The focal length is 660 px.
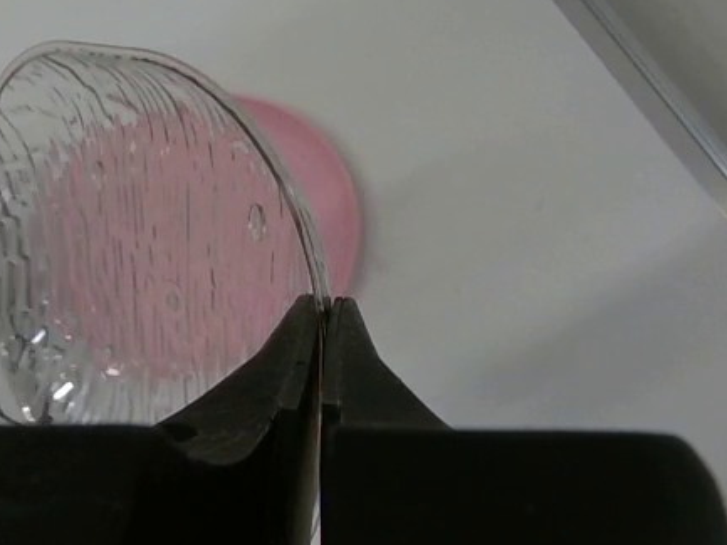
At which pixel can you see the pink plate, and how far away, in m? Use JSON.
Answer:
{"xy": [334, 193], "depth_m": 0.452}

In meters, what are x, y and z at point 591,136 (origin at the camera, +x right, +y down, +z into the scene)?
(0.170, -0.101, 0.486)

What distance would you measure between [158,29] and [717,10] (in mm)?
424

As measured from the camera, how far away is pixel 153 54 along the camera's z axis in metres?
0.428

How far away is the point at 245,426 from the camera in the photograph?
0.079 m

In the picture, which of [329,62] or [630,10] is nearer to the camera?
[329,62]

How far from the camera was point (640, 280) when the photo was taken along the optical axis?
45.6 centimetres

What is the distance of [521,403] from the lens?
430mm

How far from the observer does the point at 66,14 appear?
1.645ft

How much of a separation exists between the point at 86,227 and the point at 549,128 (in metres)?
0.381

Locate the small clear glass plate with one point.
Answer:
[136, 235]

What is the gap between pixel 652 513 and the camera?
0.104ft

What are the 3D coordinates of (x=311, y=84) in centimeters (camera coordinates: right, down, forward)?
(-4.0, -14.2, 49.1)

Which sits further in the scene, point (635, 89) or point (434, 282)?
point (635, 89)

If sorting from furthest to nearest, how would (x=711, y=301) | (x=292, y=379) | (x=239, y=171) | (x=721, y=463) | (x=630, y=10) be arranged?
(x=630, y=10), (x=711, y=301), (x=721, y=463), (x=239, y=171), (x=292, y=379)

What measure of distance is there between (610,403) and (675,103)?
0.806 feet

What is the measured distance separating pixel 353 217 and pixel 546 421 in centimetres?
18.1

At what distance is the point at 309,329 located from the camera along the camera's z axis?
121 millimetres

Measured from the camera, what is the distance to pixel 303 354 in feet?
0.351
